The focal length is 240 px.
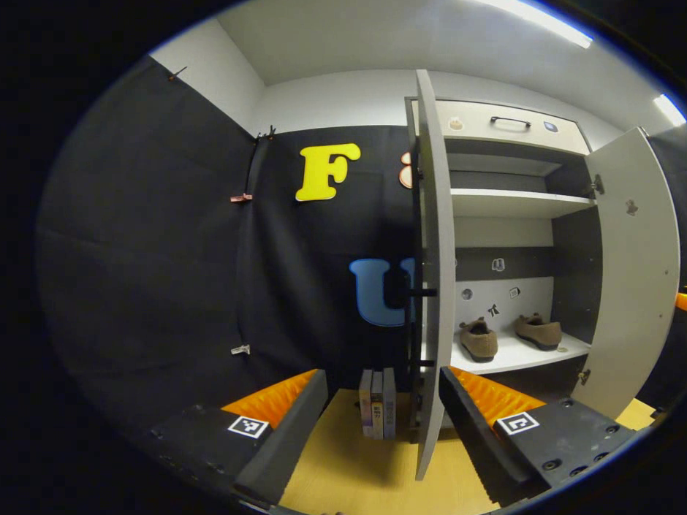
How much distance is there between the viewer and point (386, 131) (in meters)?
0.99

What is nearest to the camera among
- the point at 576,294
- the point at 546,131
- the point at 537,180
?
the point at 546,131

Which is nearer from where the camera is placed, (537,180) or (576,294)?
(576,294)

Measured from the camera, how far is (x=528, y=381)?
49.1 cm

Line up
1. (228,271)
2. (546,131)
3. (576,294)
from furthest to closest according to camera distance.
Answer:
(228,271), (576,294), (546,131)

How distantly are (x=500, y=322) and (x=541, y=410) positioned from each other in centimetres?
77.1

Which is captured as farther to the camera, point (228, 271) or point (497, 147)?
point (228, 271)

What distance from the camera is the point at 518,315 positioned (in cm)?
62.3

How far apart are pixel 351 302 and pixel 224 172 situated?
818mm

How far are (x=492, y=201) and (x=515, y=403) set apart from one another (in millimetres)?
587

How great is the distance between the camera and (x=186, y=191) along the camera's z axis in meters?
0.64

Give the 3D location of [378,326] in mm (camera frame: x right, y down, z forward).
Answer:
(145, 336, 946)

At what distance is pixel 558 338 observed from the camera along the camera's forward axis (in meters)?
0.39

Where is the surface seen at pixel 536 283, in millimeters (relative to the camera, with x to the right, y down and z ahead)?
(665, 100, 605)

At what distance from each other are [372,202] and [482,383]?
0.94m

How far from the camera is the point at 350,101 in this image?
41.54 inches

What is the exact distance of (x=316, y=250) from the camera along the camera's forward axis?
976 mm

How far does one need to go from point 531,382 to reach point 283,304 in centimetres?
102.5

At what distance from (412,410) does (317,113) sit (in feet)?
5.06

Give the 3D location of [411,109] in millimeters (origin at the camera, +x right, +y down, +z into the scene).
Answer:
(162, -453, 487)

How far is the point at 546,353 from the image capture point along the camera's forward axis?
388 millimetres

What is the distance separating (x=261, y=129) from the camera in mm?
1103

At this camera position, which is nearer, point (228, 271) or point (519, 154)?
point (519, 154)
